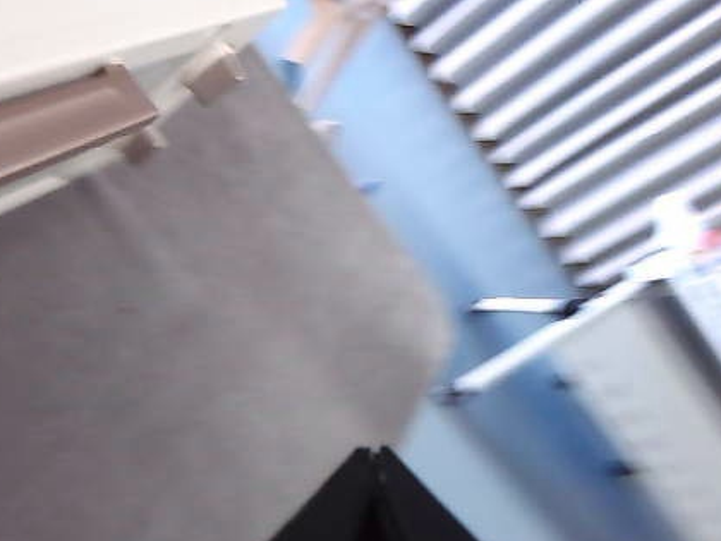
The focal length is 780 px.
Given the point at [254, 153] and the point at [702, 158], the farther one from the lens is the point at [702, 158].
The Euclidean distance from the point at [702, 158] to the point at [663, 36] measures 49.8 centimetres.
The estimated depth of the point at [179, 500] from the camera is 49.2 centimetres.
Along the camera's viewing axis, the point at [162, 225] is 59.8 centimetres out.
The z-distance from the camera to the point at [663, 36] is 296.2 centimetres.
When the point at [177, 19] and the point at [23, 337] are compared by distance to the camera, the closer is the point at [177, 19].
